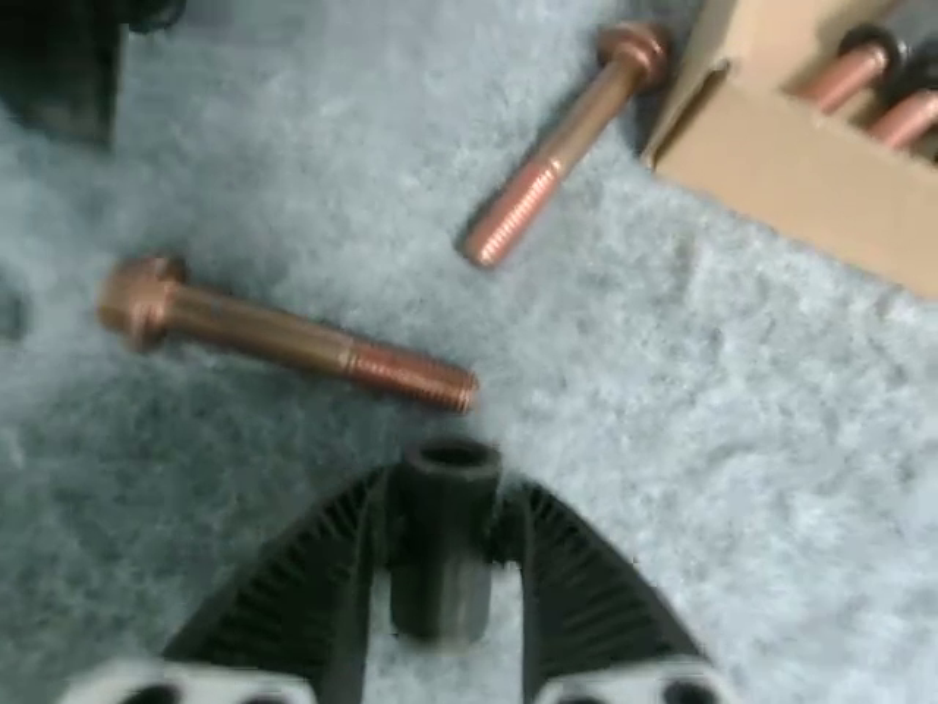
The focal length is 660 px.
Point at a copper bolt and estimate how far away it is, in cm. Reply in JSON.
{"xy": [148, 301], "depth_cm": 12.6}
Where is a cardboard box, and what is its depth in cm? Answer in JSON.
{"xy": [799, 169], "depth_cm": 14.2}
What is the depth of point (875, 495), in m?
0.15
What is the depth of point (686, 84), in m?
0.14
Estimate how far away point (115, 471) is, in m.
0.13
